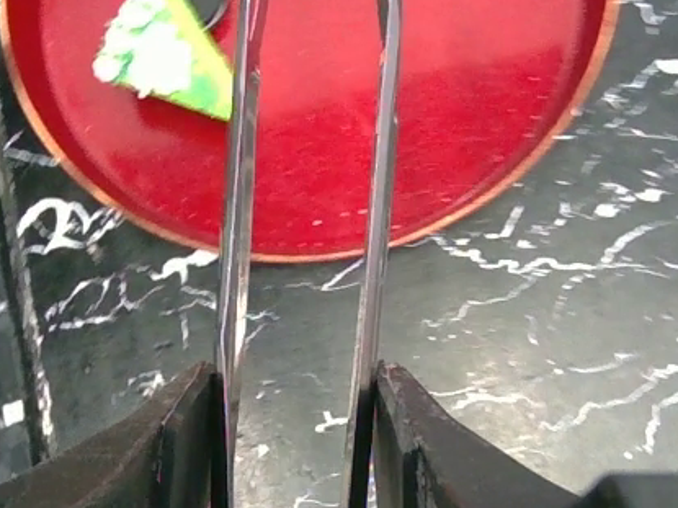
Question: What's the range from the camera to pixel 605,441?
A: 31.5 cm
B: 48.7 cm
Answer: A

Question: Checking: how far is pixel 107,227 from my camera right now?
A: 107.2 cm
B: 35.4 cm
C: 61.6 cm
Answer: B

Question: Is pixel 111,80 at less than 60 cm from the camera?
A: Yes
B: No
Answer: A

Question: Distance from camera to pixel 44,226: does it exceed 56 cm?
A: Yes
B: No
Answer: B

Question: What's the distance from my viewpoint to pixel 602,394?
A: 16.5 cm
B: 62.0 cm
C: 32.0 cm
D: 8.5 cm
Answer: C

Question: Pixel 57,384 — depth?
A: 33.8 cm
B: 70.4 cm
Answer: A

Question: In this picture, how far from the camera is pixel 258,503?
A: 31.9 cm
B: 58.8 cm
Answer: A

